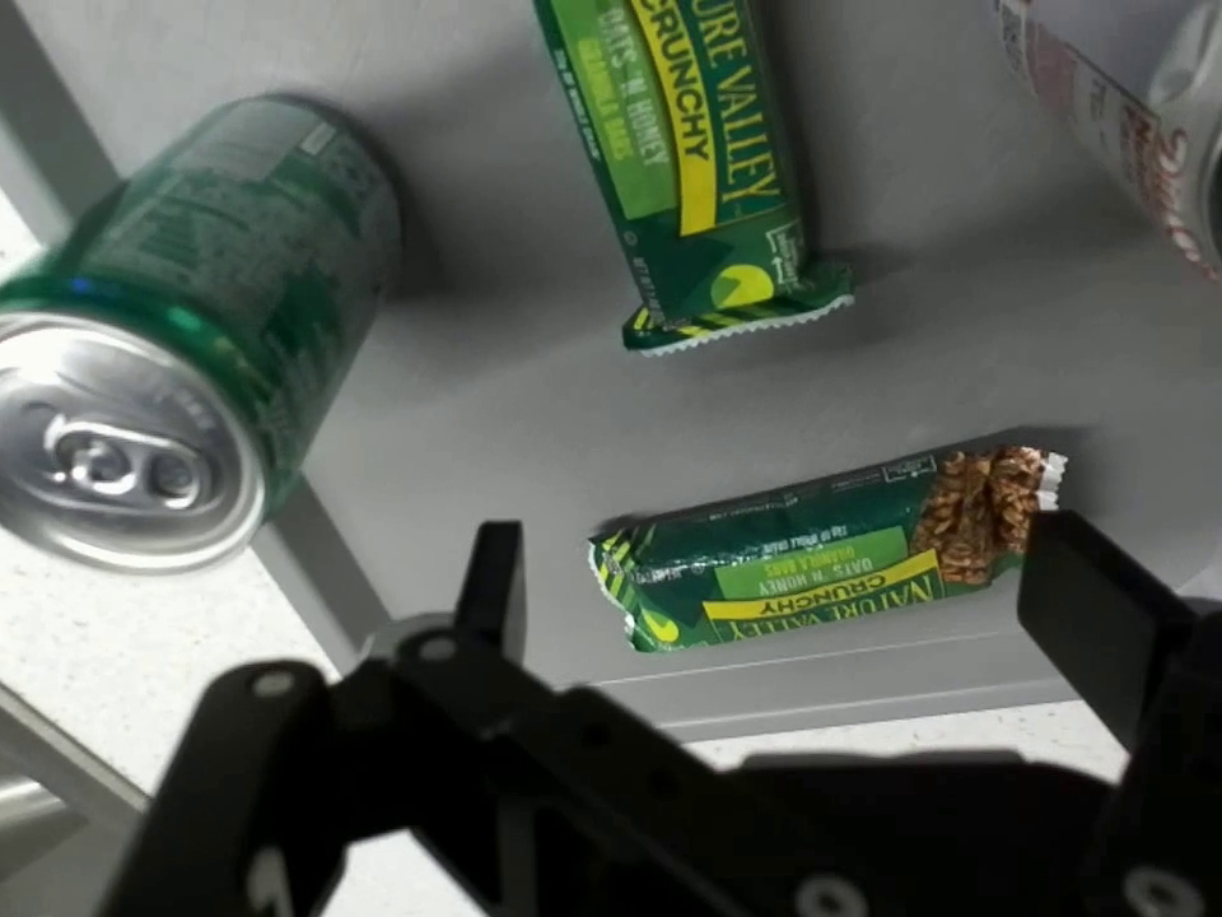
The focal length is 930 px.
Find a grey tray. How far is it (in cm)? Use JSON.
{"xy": [1034, 320], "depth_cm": 23.7}
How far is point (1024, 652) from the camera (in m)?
0.302
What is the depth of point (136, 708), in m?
0.378
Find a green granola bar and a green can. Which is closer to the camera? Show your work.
Green granola bar: pixel (661, 59), depth ≈ 18.5 cm
Green can: pixel (135, 380), depth ≈ 14.4 cm
Comparison: 14.4 < 18.5
Closer: green can
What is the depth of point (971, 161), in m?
0.214
